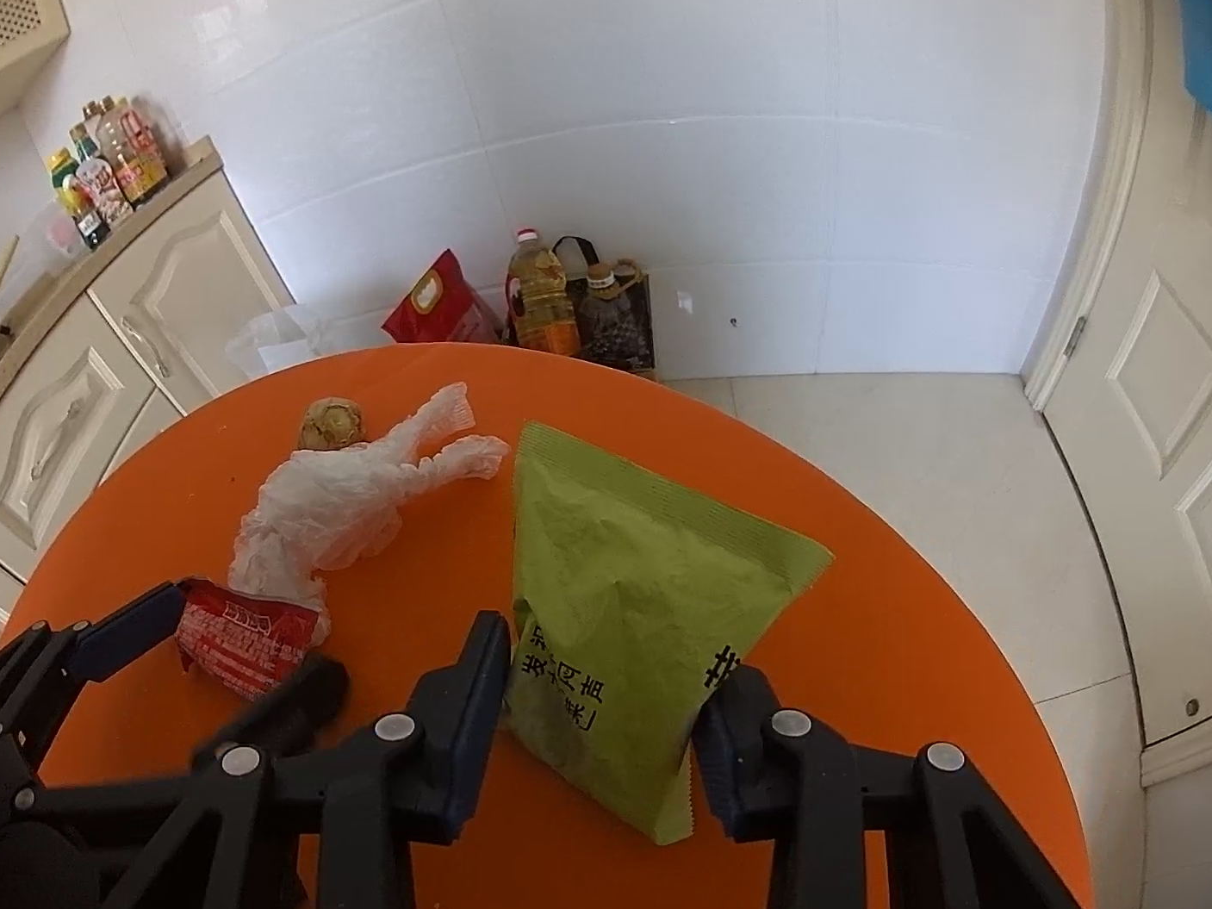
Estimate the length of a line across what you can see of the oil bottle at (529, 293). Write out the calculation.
Physical size: about 10.3 cm
Endpoints: (505, 296), (566, 290)
Size in the image = sqrt((566 - 505)^2 + (296 - 290)^2) = 61 px
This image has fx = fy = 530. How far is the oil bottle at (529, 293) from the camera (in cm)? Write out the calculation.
Depth = focal length * physical size / size in the image = 530 * 10.3 / 61 = 89.5 cm
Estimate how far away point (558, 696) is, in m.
0.100
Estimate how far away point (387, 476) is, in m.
0.135
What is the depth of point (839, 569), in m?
0.122
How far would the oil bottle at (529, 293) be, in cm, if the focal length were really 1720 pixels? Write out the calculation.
Depth = focal length * physical size / size in the image = 1720 * 10.3 / 61 = 290.4 cm
